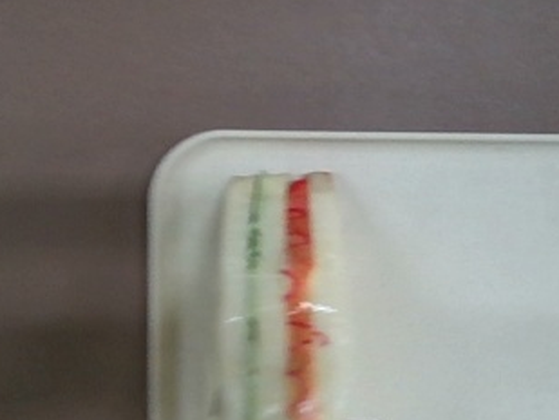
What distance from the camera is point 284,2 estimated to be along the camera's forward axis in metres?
0.33

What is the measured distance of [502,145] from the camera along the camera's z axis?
340 mm

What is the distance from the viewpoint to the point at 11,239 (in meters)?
0.34

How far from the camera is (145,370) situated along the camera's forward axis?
1.146ft

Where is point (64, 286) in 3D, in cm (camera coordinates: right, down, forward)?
(-10.8, 3.8, 34.2)

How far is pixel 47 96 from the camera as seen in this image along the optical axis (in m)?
0.33

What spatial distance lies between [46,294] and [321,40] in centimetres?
18.2

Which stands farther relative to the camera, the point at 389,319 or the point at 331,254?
the point at 389,319

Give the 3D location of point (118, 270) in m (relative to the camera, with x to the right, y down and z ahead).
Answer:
(-0.080, 0.030, 0.342)

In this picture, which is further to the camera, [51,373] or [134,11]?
[51,373]

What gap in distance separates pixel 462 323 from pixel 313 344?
0.328ft

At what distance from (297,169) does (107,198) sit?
0.09 meters

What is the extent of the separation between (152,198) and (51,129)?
0.197 ft

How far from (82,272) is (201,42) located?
12.7cm

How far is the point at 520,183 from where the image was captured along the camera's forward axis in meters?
0.34

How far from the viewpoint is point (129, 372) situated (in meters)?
0.35

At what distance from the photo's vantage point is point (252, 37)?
1.081 ft

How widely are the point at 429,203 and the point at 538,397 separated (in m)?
0.11

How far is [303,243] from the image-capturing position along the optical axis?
0.32 m

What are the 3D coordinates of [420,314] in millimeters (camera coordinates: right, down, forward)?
(67, 50, 349)
